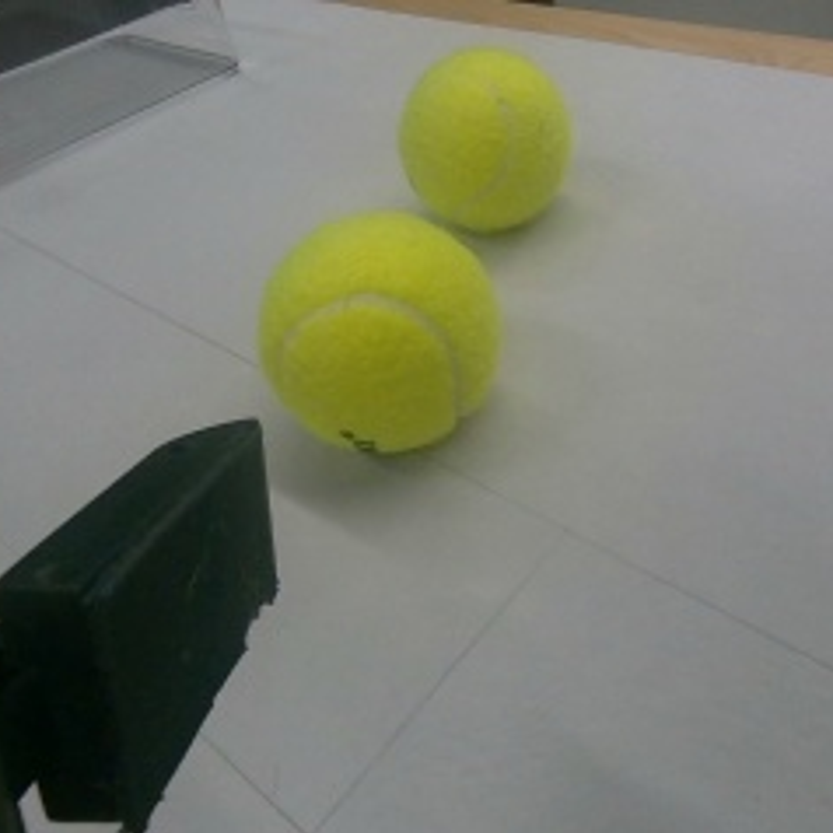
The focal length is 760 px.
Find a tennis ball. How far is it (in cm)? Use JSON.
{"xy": [481, 131], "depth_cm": 26.5}
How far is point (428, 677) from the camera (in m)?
0.177
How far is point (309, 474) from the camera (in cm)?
22.7
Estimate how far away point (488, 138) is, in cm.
26.6
